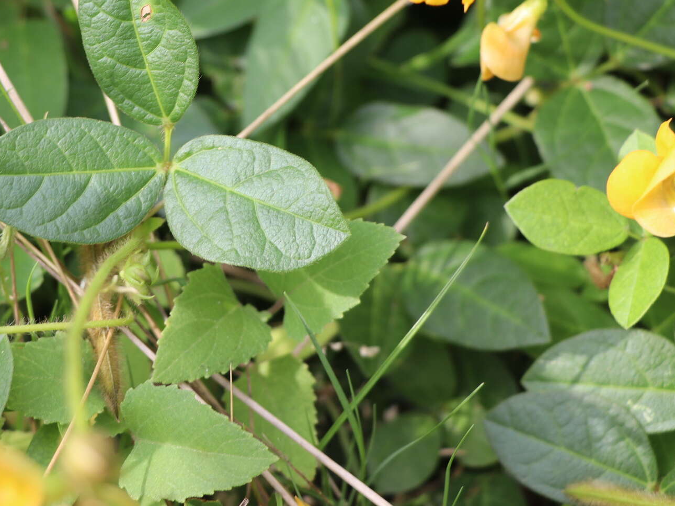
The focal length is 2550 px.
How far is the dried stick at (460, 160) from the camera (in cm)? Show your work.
Opposite edges: (531, 77), (395, 230)
True size ≈ 4.7 cm
Size in the image = sqrt((531 - 395)^2 + (230 - 77)^2) = 205 px
Depth = focal length * true size / size in the image = 2550 * 4.7 / 205 = 58.5 cm
